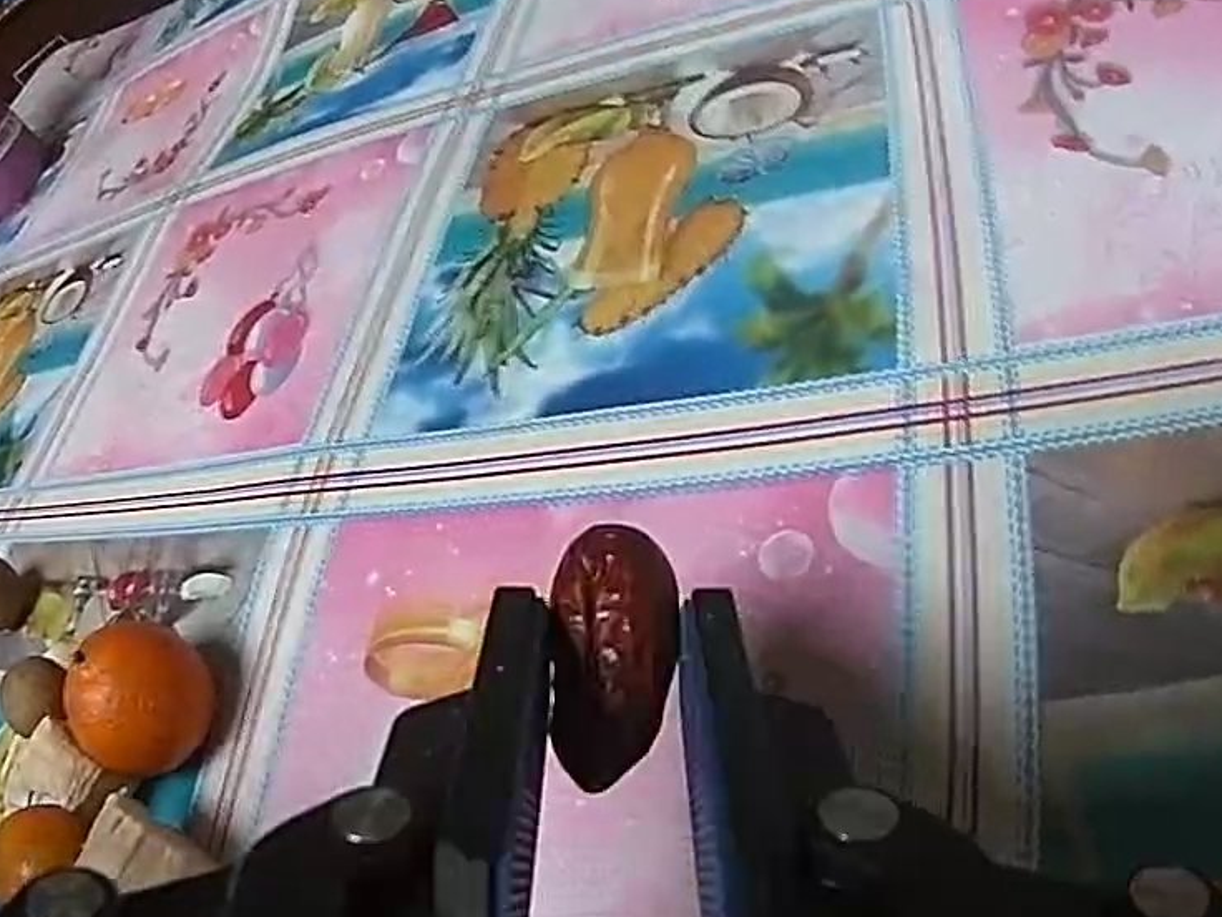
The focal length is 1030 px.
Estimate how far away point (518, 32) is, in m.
0.343
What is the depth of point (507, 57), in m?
0.334
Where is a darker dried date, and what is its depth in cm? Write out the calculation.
Pixel: (618, 592)
Edges: (614, 525), (614, 783)
Apparent size = 783 - 525 = 258 px
True size ≈ 3.2 cm
Depth = focal length · true size / apparent size = 1030 · 3.2 / 258 = 12.8 cm
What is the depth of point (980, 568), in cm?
15.5
